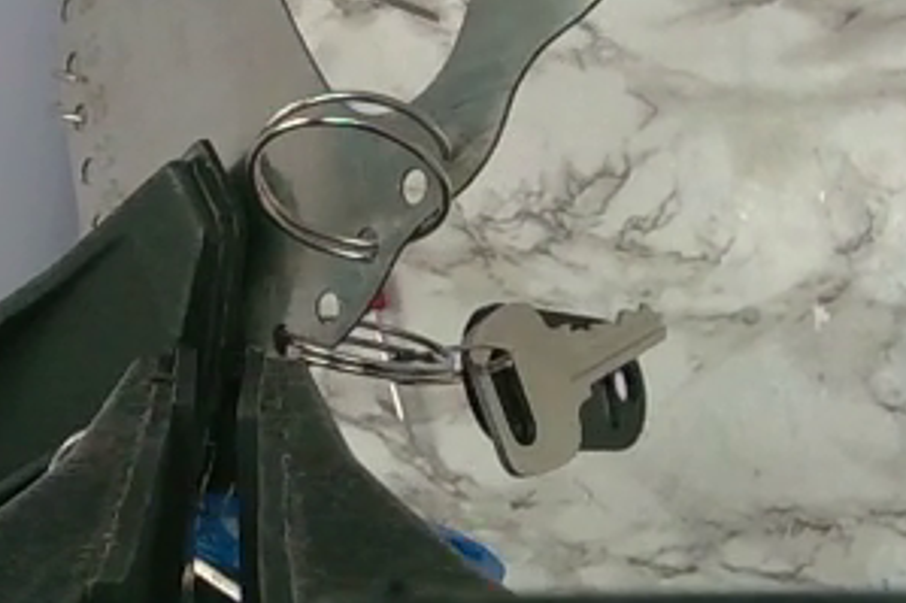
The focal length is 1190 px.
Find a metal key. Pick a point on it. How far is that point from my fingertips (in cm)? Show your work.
Where the fingertips would meet: pixel (232, 392), depth: about 14.9 cm
Metal key: pixel (556, 386), depth: about 15.7 cm
Forward = object depth - fingertip depth = 15.7 - 14.9 = 0.8 cm
Right of the fingertips: about 4.2 cm
Down from the fingertips: about 0.0 cm
Total distance = sqrt(forward^2 + right^2 + down^2) = sqrt(0.8^2 + 4.2^2 + 0.0^2) = 4.3 cm
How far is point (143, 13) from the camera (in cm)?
17.6
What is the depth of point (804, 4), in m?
0.449
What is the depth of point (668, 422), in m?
0.473
